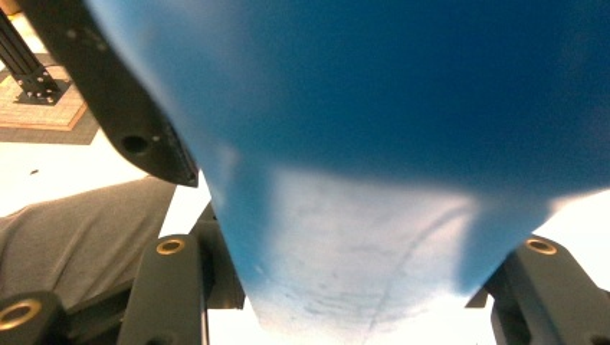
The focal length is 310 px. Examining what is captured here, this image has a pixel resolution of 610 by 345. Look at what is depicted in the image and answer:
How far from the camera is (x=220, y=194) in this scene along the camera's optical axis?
5.6cm

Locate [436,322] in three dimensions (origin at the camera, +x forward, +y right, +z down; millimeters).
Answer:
(82, 35, 40)

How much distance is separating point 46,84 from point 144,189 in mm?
1292

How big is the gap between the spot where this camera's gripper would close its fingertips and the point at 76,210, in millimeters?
403

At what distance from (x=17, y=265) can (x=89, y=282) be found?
0.075 meters

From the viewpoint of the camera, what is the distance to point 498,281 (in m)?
0.072

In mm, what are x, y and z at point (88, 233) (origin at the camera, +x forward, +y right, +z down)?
(374, -261, 74)

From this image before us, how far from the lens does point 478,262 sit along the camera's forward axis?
60 millimetres

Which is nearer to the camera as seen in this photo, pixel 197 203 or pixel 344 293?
pixel 344 293

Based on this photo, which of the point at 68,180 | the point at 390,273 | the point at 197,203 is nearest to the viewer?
the point at 390,273

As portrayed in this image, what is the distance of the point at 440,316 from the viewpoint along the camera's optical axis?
80mm

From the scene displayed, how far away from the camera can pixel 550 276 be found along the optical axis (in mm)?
63

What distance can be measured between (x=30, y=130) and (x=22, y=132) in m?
0.029

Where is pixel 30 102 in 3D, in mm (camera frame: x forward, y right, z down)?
(1285, -1133, -287)

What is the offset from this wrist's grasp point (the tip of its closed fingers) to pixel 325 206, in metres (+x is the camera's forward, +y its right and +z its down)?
(-0.064, -0.006, -0.001)

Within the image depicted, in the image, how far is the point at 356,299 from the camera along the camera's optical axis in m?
0.070

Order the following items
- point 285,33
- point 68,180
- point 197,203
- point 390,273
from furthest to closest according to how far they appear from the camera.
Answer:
point 68,180, point 197,203, point 390,273, point 285,33

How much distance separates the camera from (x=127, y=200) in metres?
0.405

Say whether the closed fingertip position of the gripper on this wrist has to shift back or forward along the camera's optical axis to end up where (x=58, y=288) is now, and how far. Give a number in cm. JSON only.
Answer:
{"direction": "forward", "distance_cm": 23.2}

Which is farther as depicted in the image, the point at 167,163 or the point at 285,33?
the point at 167,163

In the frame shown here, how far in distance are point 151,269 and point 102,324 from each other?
0.015m

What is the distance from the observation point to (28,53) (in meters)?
1.237

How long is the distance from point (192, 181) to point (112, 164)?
4.061 feet

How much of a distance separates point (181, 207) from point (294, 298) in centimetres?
28.4

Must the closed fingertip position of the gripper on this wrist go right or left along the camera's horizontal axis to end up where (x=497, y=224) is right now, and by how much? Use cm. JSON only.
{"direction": "right", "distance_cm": 2.2}

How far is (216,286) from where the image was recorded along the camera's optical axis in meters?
0.082

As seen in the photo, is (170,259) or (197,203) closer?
(170,259)
